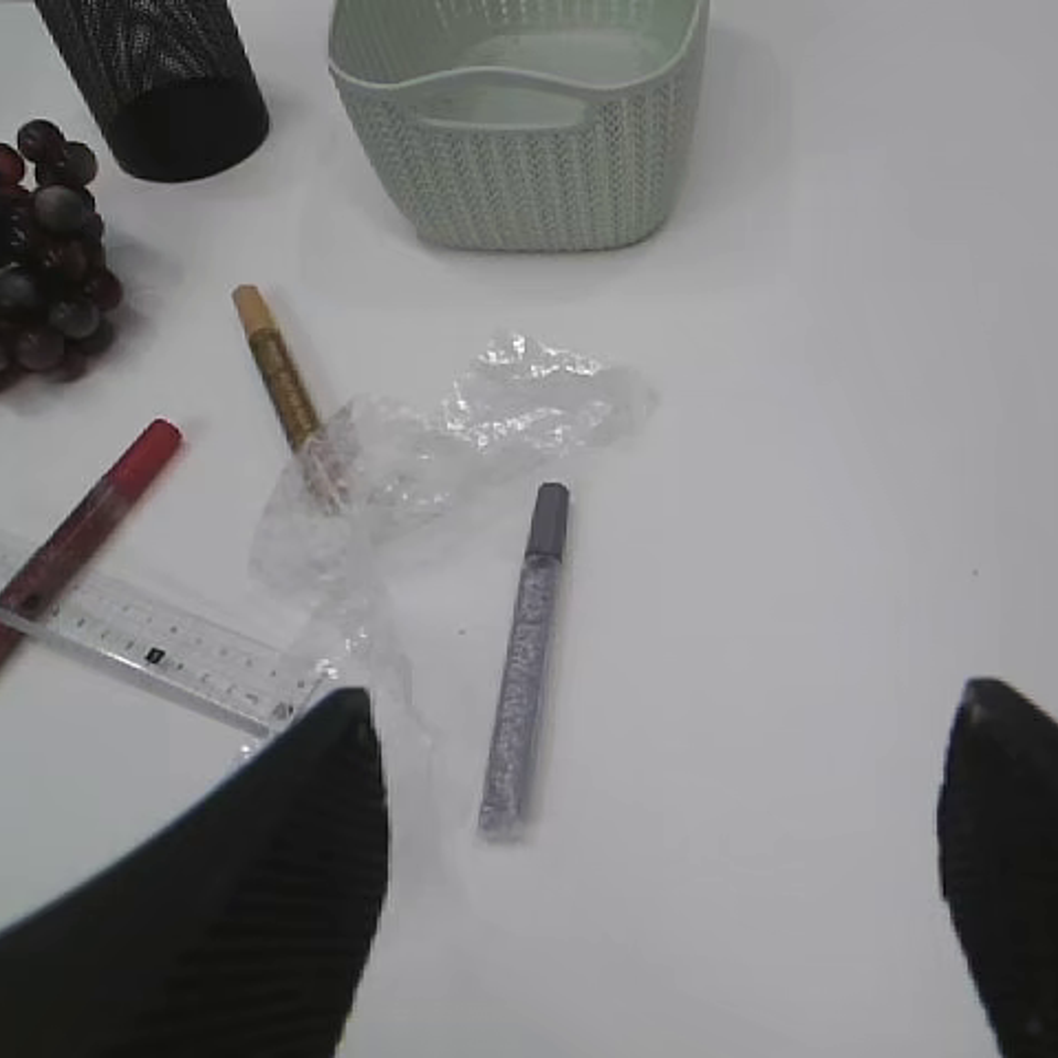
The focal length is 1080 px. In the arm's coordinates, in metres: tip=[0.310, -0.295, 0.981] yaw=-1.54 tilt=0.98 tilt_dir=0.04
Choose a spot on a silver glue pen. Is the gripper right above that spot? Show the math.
Silver glue pen: at (525, 649)
Spot straight below the gripper: (665, 985)
Error right in the image: about -0.044 m
Error up in the image: about 0.102 m
Image right, in the arm's axes = (cos(yaw), sin(yaw)) = (cos(-1.54), sin(-1.54)) = (0.031, -1.000)
Image up, in the arm's axes = (-sin(yaw), cos(yaw)) = (1.000, 0.031)
Move = error right * image right + error up * image up = -0.044 * (0.031, -1.000) + 0.102 * (1.000, 0.031) = (0.101, 0.047) m
Goal = tip + move = (0.310, -0.295) + (0.101, 0.047) = (0.411, -0.248) m
Length of the move = sqrt(0.101^2 + 0.047^2) = 0.111 m
Lined up (within 0.02 m)? 0.111 >= 0.02, so no
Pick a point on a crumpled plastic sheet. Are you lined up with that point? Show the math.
Crumpled plastic sheet: at (435, 450)
Spot straight below the gripper: (665, 985)
Error right in the image: about -0.086 m
Error up in the image: about 0.197 m
Image right, in the arm's axes = (cos(yaw), sin(yaw)) = (cos(-1.54), sin(-1.54)) = (0.031, -1.000)
Image up, in the arm's axes = (-sin(yaw), cos(yaw)) = (1.000, 0.031)
Move = error right * image right + error up * image up = -0.086 * (0.031, -1.000) + 0.197 * (1.000, 0.031) = (0.194, 0.092) m
Goal = tip + move = (0.310, -0.295) + (0.194, 0.092) = (0.504, -0.203) m
Length of the move = sqrt(0.194^2 + 0.092^2) = 0.215 m
Lined up (within 0.02 m)? 0.215 >= 0.02, so no
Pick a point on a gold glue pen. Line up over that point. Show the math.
Gold glue pen: at (278, 364)
Spot straight below the gripper: (665, 985)
Error right in the image: about -0.152 m
Error up in the image: about 0.236 m
Image right, in the arm's axes = (cos(yaw), sin(yaw)) = (cos(-1.54), sin(-1.54)) = (0.031, -1.000)
Image up, in the arm's axes = (-sin(yaw), cos(yaw)) = (1.000, 0.031)
Move = error right * image right + error up * image up = -0.152 * (0.031, -1.000) + 0.236 * (1.000, 0.031) = (0.231, 0.159) m
Goal = tip + move = (0.310, -0.295) + (0.231, 0.159) = (0.541, -0.136) m
Length of the move = sqrt(0.231^2 + 0.159^2) = 0.280 m
Lined up already (within 0.02 m)? 0.280 >= 0.02, so no
